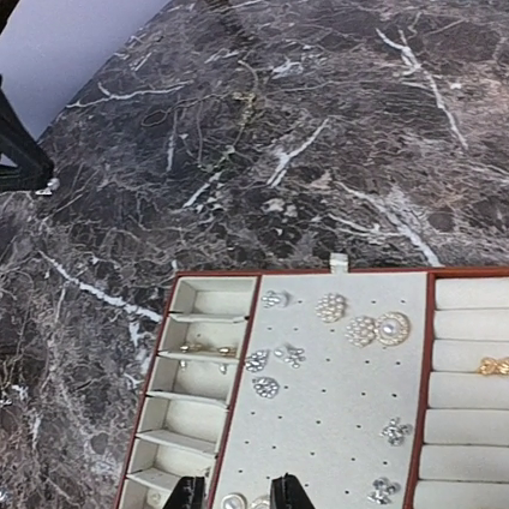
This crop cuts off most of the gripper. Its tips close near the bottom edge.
**Question:** what move, relative to the hand itself, reaches the tiny round stud at (232, 504)
**Answer:** 2 mm to the left, 80 mm down and 50 mm forward

**Question:** What's the fingertip-to-target distance if the target is the cream-lined tray at (417, 427)?
**Answer:** 95 mm

**Question:** How far in front of the tool tip does the tiny silvery stud at (331, 307) sit along the gripper's pointing direction, ignoring sideways offset?
**Answer:** 106 mm

**Question:** Sideways adjustment for the tiny silvery stud at (331, 307)?
**Answer:** 45 mm to the right

